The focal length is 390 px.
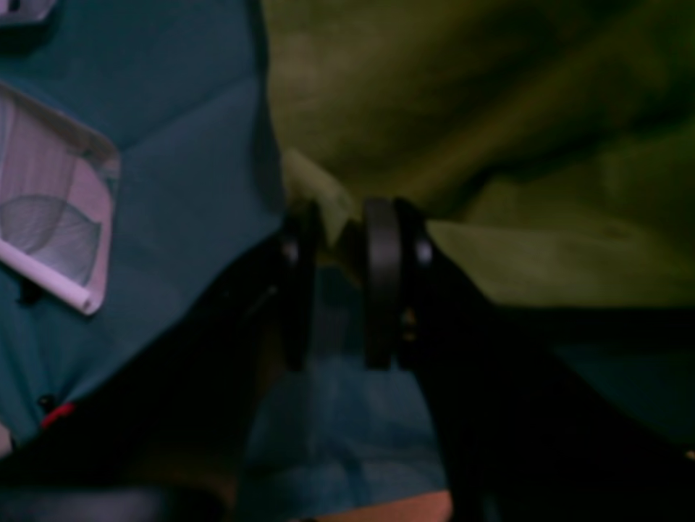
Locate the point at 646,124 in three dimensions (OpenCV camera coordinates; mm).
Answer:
(91, -41, 117)

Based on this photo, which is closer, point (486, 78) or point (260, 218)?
point (486, 78)

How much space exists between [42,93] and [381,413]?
26.1 cm

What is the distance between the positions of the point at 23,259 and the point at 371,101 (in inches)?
8.96

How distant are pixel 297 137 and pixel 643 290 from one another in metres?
0.13

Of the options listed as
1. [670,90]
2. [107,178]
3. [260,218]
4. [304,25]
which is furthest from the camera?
[107,178]

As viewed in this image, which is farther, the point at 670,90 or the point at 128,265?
the point at 128,265

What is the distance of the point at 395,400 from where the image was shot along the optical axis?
161mm

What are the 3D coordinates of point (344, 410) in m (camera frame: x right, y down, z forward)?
(-0.001, 0.065, 0.172)

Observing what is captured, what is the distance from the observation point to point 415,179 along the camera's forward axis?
14.3 cm

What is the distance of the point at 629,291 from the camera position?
0.12 m

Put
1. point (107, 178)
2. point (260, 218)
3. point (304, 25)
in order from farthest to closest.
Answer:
point (107, 178) > point (260, 218) > point (304, 25)

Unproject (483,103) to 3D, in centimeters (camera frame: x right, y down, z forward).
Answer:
(4.6, -5.4, 13.3)

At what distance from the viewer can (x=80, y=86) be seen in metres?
0.22

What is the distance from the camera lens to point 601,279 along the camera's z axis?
123 mm

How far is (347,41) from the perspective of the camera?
0.477 feet

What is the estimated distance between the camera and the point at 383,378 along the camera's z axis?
16.2 centimetres

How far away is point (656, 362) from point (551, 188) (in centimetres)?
6.8

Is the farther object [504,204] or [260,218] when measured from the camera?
[260,218]

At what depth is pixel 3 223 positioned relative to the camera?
0.26 m

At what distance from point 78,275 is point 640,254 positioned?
278 millimetres

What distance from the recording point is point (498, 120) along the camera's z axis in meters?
0.13
